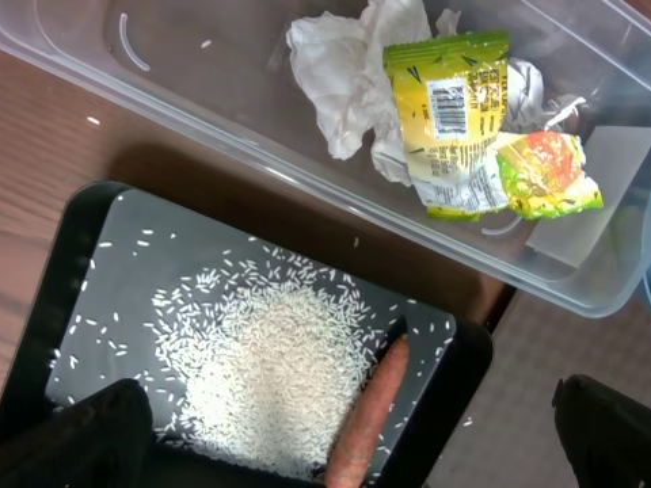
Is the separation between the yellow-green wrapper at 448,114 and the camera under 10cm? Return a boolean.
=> false
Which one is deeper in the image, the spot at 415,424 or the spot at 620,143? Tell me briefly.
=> That would be the spot at 415,424.
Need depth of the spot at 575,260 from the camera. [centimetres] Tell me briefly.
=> Approximately 25.3cm.
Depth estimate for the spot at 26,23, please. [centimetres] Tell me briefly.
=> Somewhere near 16.8cm.
